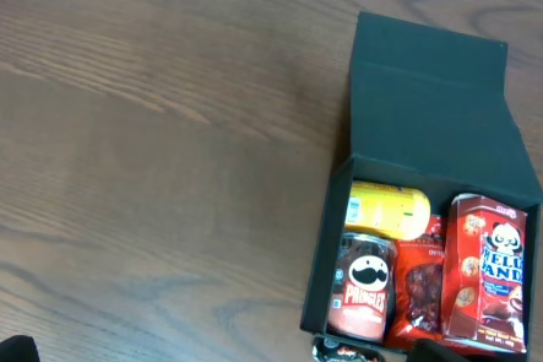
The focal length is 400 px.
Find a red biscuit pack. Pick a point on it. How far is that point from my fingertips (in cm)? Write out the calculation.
Where the fingertips would meet: at (213, 358), depth ≈ 9.5 cm
Red biscuit pack: at (483, 248), depth ≈ 37.9 cm
Forward = object depth − fingertip depth = 37.9 − 9.5 = 28.4 cm
Right of the fingertips ≈ 25.6 cm
Down from the fingertips ≈ -0.4 cm
Total distance = √(forward² + right² + down²) = √(28.4² + 25.6² + (-0.4)²) = 38.2 cm
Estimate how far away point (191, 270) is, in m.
0.459
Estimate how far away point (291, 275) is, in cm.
45.9
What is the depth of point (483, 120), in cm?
46.2
